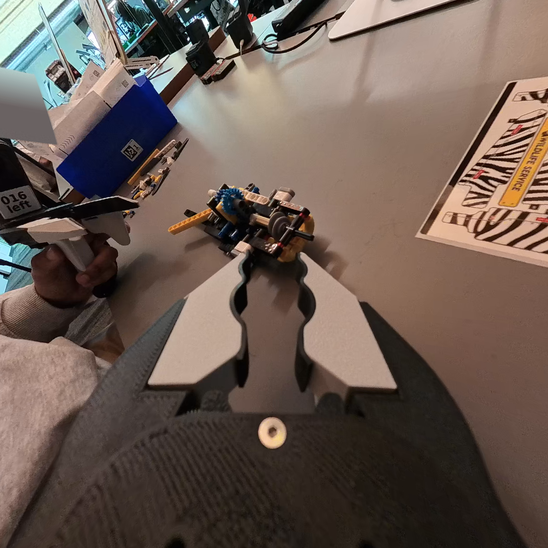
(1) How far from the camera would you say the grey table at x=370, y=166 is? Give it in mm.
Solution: The grey table at x=370, y=166 sits about 204 millimetres away.
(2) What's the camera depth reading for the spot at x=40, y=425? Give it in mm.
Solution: 175 millimetres or so.
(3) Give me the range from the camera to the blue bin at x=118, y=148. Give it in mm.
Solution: Roughly 524 millimetres from the viewpoint.
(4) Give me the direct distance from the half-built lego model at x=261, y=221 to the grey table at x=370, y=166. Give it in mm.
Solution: Roughly 112 millimetres in a straight line.
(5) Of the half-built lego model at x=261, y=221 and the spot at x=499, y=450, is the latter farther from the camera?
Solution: no
